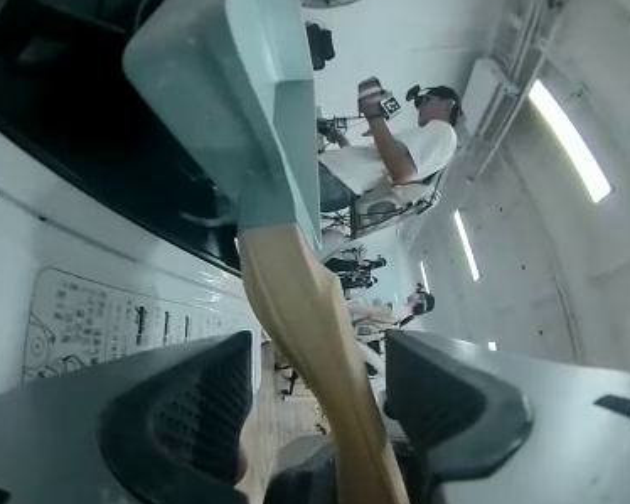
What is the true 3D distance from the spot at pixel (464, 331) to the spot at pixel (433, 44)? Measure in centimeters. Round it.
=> 586 centimeters.
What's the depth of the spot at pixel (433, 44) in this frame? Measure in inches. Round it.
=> 89 inches.
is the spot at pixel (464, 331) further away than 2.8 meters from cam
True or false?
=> True.
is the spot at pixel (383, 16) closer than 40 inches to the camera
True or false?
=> False.
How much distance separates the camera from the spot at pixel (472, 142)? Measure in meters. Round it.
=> 3.15 meters.
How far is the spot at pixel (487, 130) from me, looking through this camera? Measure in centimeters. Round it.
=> 270 centimeters.
